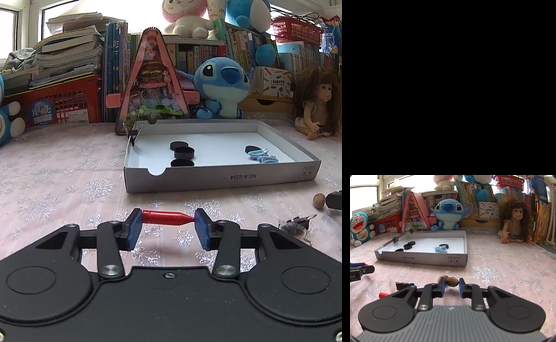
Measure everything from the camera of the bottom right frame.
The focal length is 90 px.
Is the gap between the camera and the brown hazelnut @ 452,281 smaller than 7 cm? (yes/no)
no
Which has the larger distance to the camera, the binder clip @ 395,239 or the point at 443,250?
the binder clip @ 395,239
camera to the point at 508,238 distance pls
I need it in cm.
39.8 cm
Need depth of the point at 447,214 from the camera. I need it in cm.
40.3 cm
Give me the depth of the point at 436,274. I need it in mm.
210 mm
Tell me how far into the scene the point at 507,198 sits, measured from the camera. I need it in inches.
13.3 in
